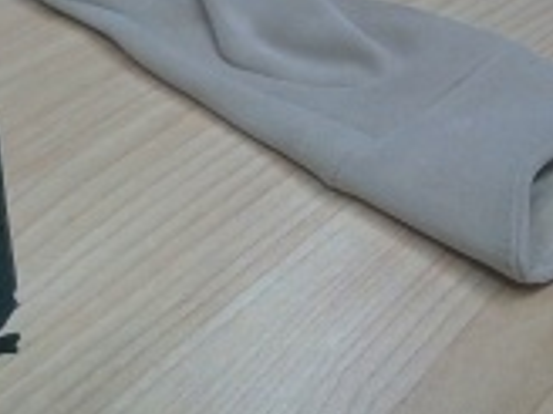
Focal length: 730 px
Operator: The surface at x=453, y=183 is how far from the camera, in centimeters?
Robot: The surface at x=453, y=183 appears at a camera distance of 20.1 centimeters.
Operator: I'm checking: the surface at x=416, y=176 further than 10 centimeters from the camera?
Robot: yep
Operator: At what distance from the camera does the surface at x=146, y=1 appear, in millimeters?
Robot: Along the camera's viewing axis, the surface at x=146, y=1 is 283 millimeters out.
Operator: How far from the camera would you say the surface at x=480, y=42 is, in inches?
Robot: The camera sees the surface at x=480, y=42 at a depth of 10.0 inches.
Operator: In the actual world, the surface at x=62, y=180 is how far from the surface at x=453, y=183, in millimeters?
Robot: The Euclidean distance from the surface at x=62, y=180 to the surface at x=453, y=183 measures 110 millimeters.
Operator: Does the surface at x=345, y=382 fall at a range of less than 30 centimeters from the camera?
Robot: yep
